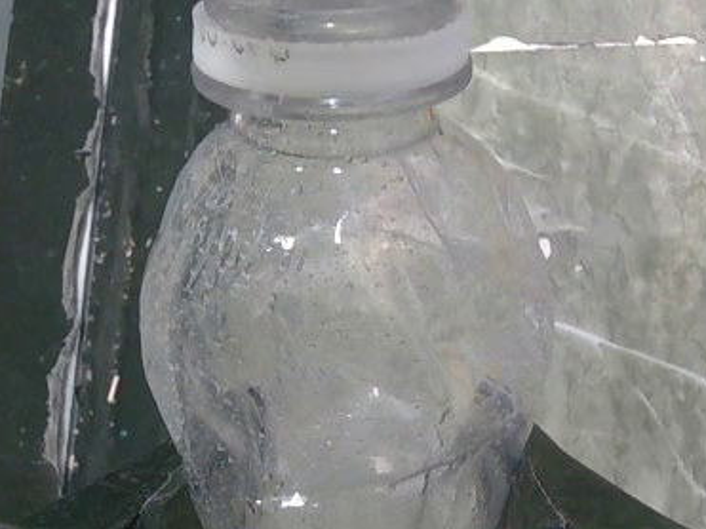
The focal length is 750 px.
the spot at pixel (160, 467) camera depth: 101 millimetres
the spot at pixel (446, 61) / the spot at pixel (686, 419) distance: 231 millimetres
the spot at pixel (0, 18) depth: 377 millimetres
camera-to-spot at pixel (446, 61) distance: 80 millimetres
